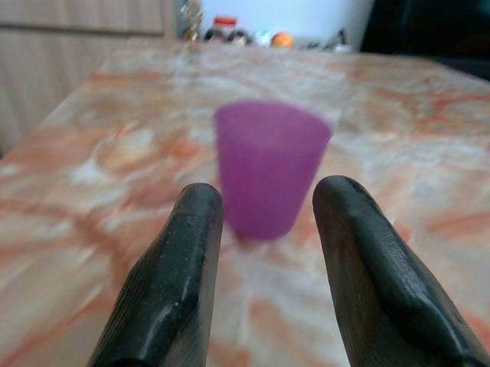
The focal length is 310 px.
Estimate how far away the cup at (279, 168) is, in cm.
19.7
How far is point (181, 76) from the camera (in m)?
0.56
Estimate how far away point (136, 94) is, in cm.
46.0
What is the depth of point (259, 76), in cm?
60.5
